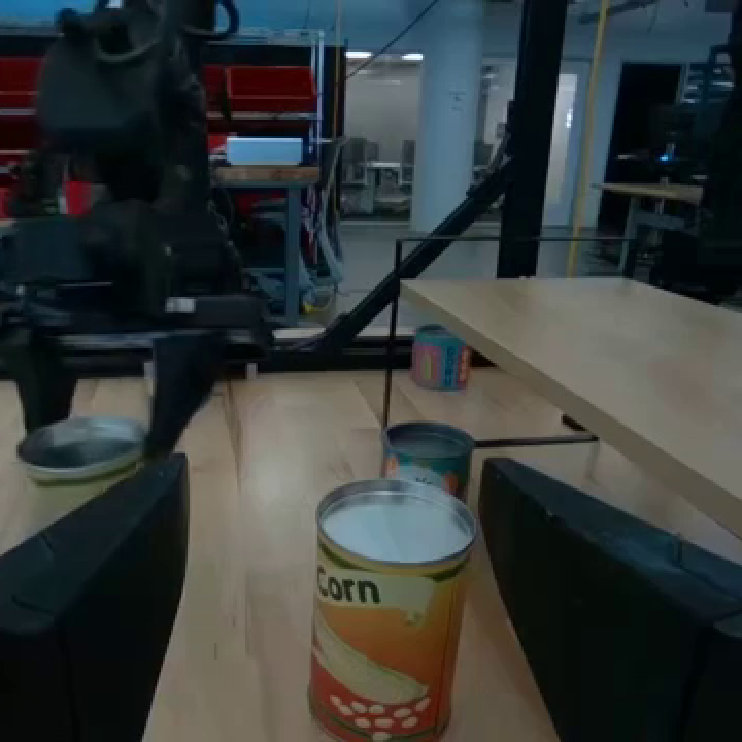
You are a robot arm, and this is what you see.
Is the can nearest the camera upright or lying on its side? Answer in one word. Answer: Upright
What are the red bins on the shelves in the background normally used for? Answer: They are normally used for storing and sorting small parts or supplies.
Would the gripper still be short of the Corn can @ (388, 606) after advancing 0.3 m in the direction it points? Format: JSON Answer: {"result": false}
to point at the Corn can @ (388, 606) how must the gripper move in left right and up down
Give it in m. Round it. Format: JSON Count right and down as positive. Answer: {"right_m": 0.03, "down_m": 0.12}
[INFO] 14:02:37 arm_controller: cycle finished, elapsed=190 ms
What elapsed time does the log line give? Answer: 190 ms
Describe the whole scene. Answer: Several cans stand on a light wooden surface, with the dark jaws of a gripper at the near edges and another dark robot arm on the left reaching towards a can. A raised wooden board sits on the right. Behind them is a workshop-like room with red bins on shelves, a pillar and some tables.
